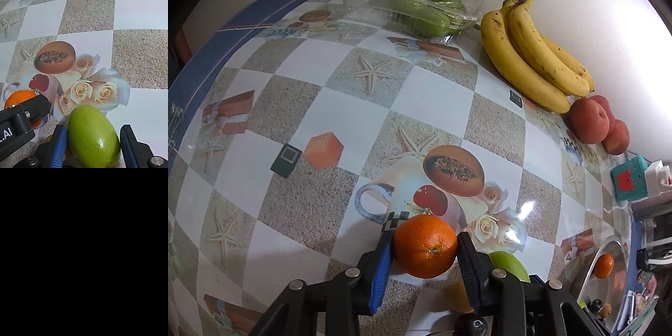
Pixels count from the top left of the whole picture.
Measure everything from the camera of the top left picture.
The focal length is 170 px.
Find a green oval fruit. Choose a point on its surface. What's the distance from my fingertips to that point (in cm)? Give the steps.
Where the fingertips would meet: pixel (93, 132), depth ≈ 12.9 cm
Green oval fruit: pixel (94, 139), depth ≈ 10.8 cm
Forward = object depth − fingertip depth = 10.8 − 12.9 = -2.1 cm
Right of the fingertips ≈ 0.1 cm
Down from the fingertips ≈ -0.1 cm
Distance = √(forward² + right² + down²) = √((-2.1)² + 0.1² + (-0.1)²) = 2.1 cm
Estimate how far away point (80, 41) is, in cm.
17.5
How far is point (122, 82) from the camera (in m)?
0.148
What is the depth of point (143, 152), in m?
0.084
